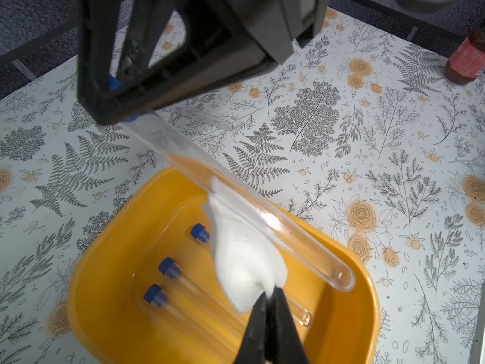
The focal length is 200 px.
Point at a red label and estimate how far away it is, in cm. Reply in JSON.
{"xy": [472, 61], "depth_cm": 34.5}
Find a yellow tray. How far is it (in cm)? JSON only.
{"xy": [115, 252], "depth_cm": 19.4}
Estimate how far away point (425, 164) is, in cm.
30.7
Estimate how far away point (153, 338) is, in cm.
19.3
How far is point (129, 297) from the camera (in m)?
0.211
